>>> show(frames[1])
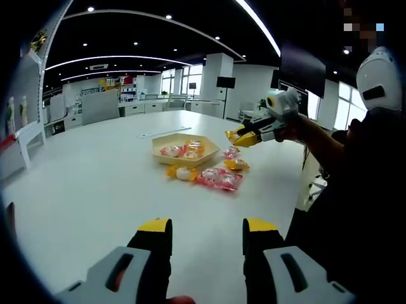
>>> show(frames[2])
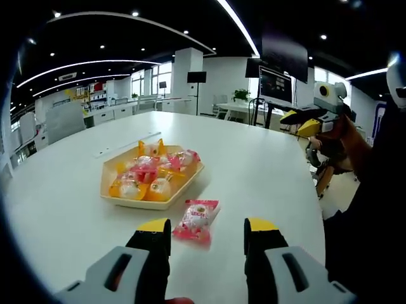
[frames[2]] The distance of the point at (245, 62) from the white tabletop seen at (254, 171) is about 504 centimetres.
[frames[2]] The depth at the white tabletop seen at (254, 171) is 30 centimetres.
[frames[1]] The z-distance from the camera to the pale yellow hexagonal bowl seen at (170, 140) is 46 centimetres.
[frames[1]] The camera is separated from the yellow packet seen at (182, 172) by 29 centimetres.
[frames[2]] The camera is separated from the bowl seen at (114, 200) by 15 centimetres.
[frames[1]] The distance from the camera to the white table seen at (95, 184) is 22 centimetres.
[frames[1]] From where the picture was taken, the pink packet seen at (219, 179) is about 29 centimetres away.
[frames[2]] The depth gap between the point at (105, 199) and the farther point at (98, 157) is 16 centimetres.
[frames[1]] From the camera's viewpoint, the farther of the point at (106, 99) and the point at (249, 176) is the point at (106, 99).
